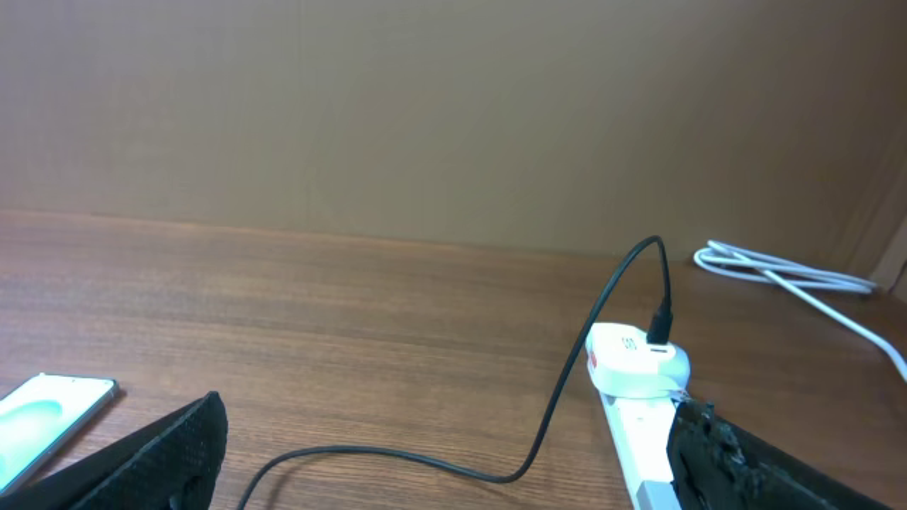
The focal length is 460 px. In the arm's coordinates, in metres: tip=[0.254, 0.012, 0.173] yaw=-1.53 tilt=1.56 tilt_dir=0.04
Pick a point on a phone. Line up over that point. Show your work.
Phone: pixel (48, 408)
Where the gripper would land: below the image
Offset right in the image ≈ -0.271 m
Offset up in the image ≈ 0.171 m
Image right, in the arm's axes = (cos(yaw), sin(yaw)) = (cos(-1.53), sin(-1.53)) = (0.041, -0.999)
Image up, in the arm's axes = (-sin(yaw), cos(yaw)) = (0.999, 0.041)
Move = offset right · image right + offset up · image up = -0.271 · (0.041, -0.999) + 0.171 · (0.999, 0.041) = (0.160, 0.278) m
Target = tip + move = (0.254, 0.012) + (0.160, 0.278) = (0.414, 0.290) m
Distance to move = √(0.160² + 0.278²) = 0.321 m
Lined up before the move (within 0.02 m)? 0.321 ≥ 0.02, so no
